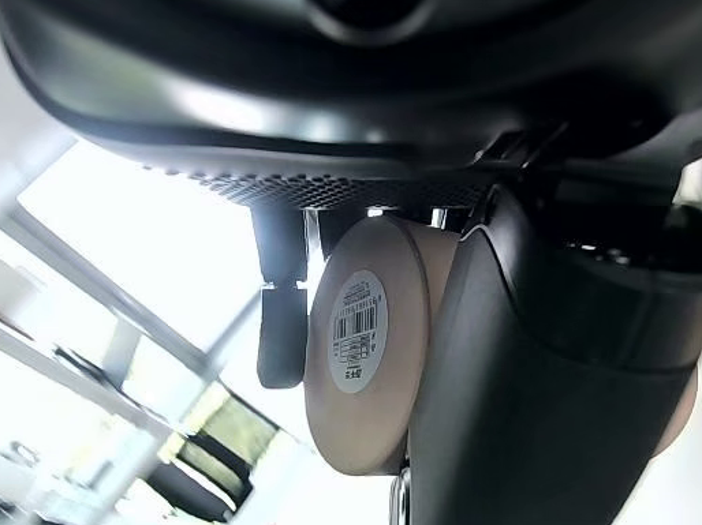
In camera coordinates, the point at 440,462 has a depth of 73 mm.
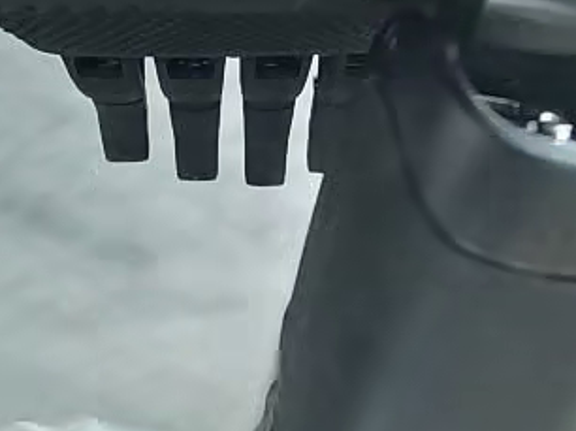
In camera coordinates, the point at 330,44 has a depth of 81 mm.
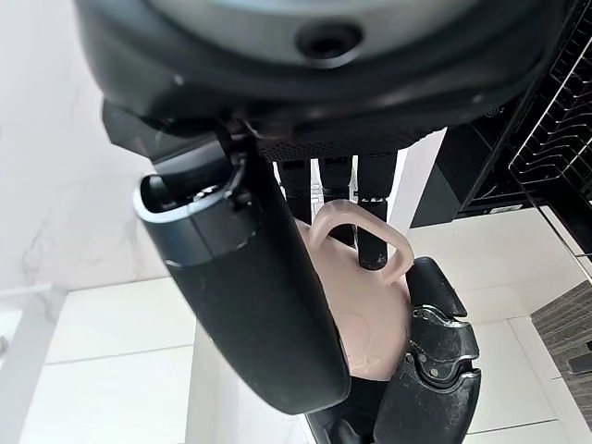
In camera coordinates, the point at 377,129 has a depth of 61 mm.
